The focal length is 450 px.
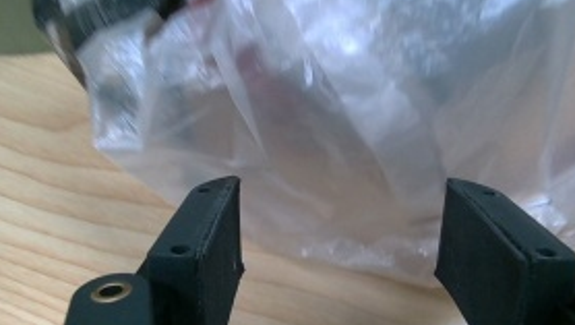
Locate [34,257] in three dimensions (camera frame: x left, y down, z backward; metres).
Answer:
(0.090, 0.034, -0.160)

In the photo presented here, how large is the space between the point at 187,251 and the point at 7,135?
16.3cm

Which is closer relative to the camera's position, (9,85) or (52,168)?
(52,168)

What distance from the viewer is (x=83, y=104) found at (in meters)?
0.21

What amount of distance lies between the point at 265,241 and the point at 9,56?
17.3 cm

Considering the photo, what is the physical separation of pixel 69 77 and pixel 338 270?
159mm

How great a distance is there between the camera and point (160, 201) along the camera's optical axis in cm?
17.0

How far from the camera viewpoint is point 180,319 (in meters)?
0.07

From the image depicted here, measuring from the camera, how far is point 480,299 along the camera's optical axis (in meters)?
0.08

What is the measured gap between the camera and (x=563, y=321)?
6.8 centimetres

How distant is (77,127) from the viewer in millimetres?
198

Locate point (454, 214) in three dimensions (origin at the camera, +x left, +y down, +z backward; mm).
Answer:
(-35, 11, -94)

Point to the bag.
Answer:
[404,110]

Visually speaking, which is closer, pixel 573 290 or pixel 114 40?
pixel 573 290

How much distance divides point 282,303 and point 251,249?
2.2 centimetres

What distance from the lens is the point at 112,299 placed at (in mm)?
66

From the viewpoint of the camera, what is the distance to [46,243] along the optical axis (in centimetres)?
16.3

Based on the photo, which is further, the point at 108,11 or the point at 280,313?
the point at 280,313
